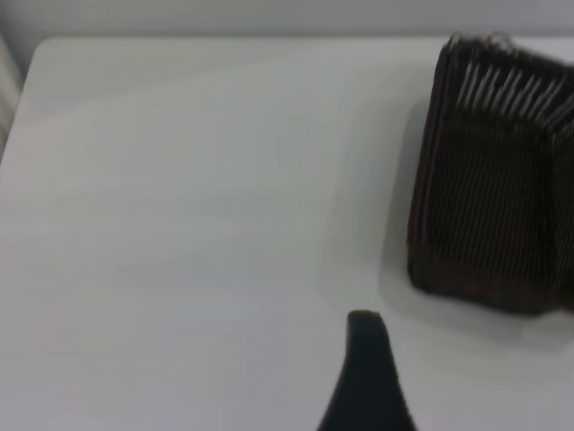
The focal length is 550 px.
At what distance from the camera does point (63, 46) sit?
0.732m

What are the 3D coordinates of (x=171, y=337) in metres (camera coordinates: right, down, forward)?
(-0.118, 0.112, 0.535)

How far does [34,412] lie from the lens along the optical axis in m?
0.495

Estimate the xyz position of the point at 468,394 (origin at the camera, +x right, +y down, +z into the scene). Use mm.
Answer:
(165, 163, 522)

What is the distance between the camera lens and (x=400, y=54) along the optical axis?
29.72 inches

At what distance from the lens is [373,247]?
597 mm

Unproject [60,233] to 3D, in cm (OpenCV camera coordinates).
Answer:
(-24.6, 1.2, 58.7)

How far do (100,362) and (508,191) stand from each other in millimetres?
460

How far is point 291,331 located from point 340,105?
12.12 inches

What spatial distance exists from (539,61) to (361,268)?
301mm

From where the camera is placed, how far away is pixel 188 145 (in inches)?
25.78

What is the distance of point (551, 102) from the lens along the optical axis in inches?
25.32

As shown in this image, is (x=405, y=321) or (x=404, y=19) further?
(x=404, y=19)

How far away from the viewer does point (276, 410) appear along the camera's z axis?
0.506 m

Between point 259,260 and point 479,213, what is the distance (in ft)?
0.796

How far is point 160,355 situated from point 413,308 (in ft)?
0.835

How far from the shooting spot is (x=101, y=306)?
0.547m

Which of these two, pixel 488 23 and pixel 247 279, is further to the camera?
pixel 488 23

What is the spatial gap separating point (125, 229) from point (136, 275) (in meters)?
0.057

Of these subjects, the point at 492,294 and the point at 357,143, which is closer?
the point at 492,294

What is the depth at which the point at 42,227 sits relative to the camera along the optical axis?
1.932 ft
